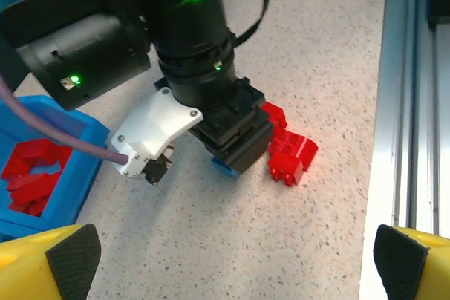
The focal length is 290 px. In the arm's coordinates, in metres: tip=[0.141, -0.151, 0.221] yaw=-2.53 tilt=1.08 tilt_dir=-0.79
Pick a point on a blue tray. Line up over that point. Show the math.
Blue tray: pixel (73, 187)
Spot straight below the gripper: (307, 296)
Gap right in the image ~ -0.266 m
Gap up in the image ~ 0.118 m
Image right, in the arm's axes = (cos(yaw), sin(yaw)) = (cos(-2.53), sin(-2.53)) = (-0.819, -0.574)
Image up, in the arm's axes = (-sin(yaw), cos(yaw)) = (0.574, -0.819)
Move = gap right * image right + gap up * image up = -0.266 * (-0.819, -0.574) + 0.118 * (0.574, -0.819) = (0.286, 0.056) m
Goal = tip + move = (0.141, -0.151) + (0.286, 0.056) = (0.427, -0.095) m
Distance to move = sqrt(0.286**2 + 0.056**2) = 0.291 m
Lined up already (within 0.02 m)? 0.291 >= 0.02, so no
